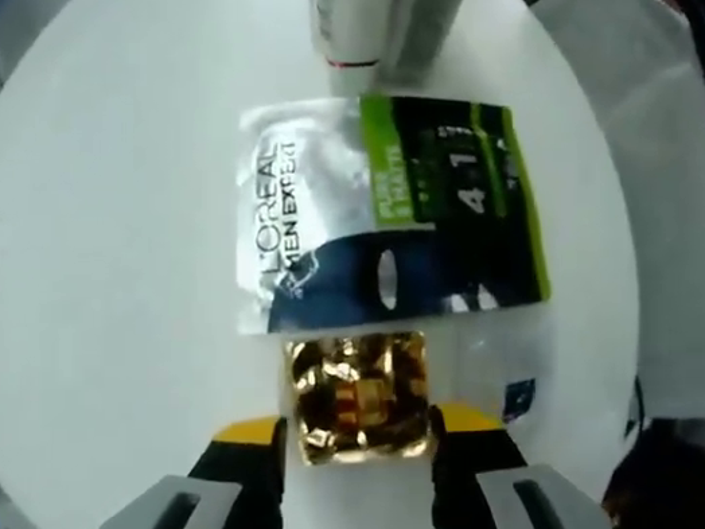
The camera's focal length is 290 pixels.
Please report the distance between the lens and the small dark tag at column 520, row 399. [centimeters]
About 12.3 cm from the camera.

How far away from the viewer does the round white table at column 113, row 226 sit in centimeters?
Somewhere near 12.5 cm.

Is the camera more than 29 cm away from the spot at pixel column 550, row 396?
No.

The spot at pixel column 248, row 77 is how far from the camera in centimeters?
The spot at pixel column 248, row 77 sits about 14.1 cm away.

